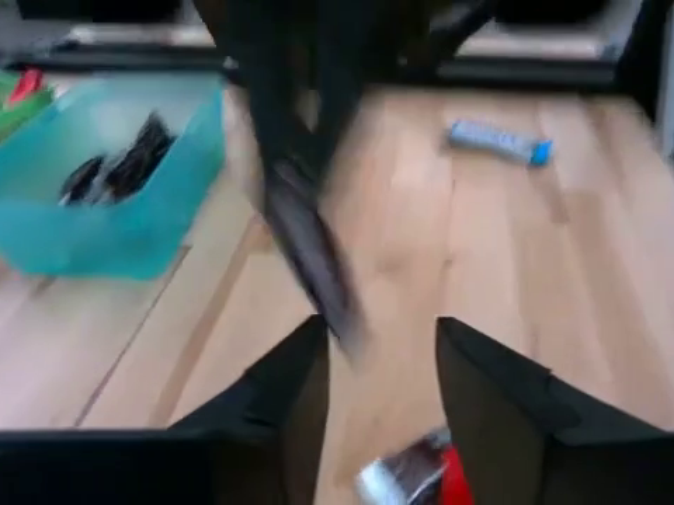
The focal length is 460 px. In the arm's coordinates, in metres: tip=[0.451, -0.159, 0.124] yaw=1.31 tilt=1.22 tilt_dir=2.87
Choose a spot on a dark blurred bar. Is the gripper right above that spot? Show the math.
Dark blurred bar: at (308, 260)
Where the gripper would land: below the image
Gap right in the image ~ -0.019 m
Gap up in the image ~ 0.014 m
Image right, in the arm's axes = (cos(yaw), sin(yaw)) = (cos(1.31), sin(1.31)) = (0.258, 0.966)
Image up, in the arm's axes = (-sin(yaw), cos(yaw)) = (-0.966, 0.258)
Move = gap right * image right + gap up * image up = -0.019 * (0.258, 0.966) + 0.014 * (-0.966, 0.258) = (-0.018, -0.015) m
Goal = tip + move = (0.451, -0.159) + (-0.018, -0.015) = (0.433, -0.174) m
Distance to move = sqrt((-0.018)**2 + (-0.015)**2) = 0.023 m
Lined up (within 0.02 m)? 0.023 >= 0.02, so no
